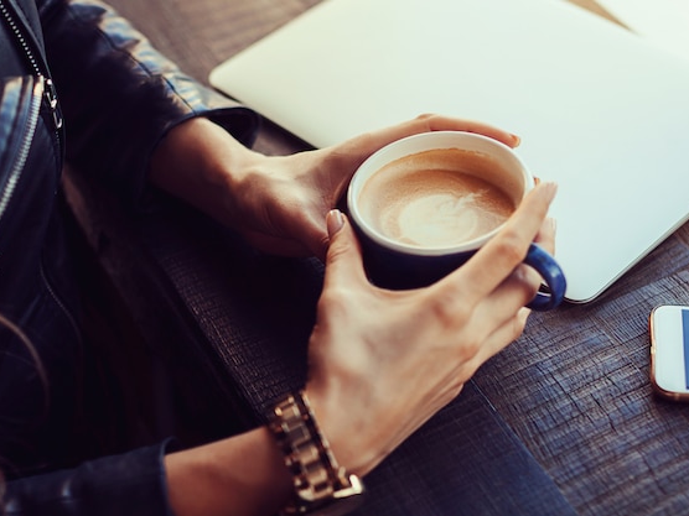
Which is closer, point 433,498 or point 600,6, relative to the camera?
point 433,498

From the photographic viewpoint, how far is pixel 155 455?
60 cm

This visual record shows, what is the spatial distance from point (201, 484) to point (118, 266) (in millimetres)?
396

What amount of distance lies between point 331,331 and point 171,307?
269mm

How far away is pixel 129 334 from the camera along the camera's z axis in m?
1.03

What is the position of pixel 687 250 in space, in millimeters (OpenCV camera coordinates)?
(324, -7, 720)

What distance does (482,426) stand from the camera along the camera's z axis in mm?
622

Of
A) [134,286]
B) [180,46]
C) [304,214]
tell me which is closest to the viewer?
[304,214]

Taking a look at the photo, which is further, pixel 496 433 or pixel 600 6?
pixel 600 6

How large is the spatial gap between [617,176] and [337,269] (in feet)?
1.07

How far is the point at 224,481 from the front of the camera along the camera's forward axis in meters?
0.59

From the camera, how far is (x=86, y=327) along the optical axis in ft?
3.27

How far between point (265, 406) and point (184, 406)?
0.35 metres

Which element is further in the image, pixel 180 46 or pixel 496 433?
pixel 180 46

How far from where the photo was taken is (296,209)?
2.33 feet

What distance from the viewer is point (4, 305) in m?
0.76

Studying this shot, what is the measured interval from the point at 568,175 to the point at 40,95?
0.48 metres

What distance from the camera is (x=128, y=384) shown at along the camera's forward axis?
1.08 m

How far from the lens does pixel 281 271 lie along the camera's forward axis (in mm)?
755

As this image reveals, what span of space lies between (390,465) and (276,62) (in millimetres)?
545

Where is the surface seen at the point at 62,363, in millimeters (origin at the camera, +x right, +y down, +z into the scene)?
(-318, 119, 874)

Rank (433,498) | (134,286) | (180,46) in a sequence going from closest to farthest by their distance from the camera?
(433,498), (134,286), (180,46)

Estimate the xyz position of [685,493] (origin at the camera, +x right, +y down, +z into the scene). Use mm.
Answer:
(252, 174, 561)
